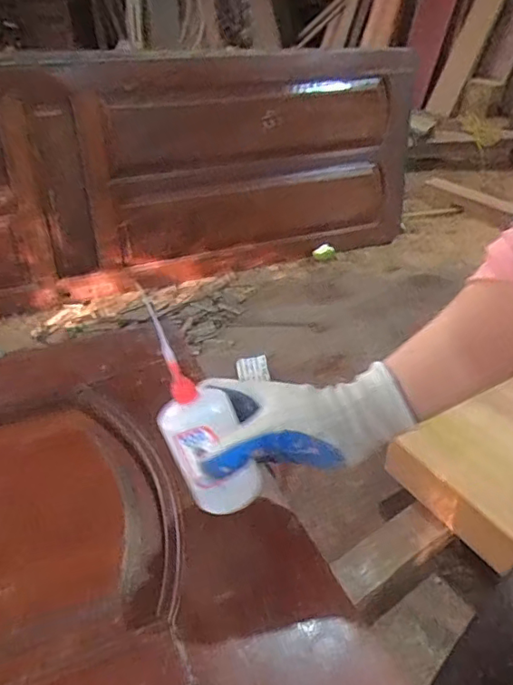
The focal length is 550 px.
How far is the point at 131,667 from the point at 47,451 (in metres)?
0.239

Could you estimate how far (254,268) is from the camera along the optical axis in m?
2.451

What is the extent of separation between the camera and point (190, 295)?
2.256 metres

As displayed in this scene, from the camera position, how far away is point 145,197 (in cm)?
221.9

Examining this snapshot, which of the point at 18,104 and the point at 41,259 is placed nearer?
the point at 18,104

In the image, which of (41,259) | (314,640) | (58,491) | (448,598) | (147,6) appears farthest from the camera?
(41,259)

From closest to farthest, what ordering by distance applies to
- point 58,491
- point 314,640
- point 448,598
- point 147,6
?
point 314,640 → point 58,491 → point 448,598 → point 147,6

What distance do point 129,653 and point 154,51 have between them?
217.4 cm

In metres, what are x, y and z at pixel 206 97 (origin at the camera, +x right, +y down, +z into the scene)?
(-0.195, -0.954, 2.145)

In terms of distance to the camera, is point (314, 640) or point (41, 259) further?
point (41, 259)

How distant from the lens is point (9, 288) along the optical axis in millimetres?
2129

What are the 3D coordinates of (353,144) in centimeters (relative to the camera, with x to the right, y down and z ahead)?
(41.3, -84.5, 234.9)

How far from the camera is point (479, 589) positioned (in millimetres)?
1210

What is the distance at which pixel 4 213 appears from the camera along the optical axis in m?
2.054

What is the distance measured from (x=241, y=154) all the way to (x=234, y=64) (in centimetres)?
33.8

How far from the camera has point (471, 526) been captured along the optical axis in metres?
1.176

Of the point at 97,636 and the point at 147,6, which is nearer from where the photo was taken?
the point at 97,636

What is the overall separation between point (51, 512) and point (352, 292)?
192.1 cm

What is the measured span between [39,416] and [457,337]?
1.423 feet

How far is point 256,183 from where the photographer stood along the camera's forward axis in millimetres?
2280

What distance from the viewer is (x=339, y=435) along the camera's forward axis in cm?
39.0

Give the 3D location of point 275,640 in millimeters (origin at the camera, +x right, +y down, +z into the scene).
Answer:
(13, 210, 388)

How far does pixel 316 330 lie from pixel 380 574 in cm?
104.1
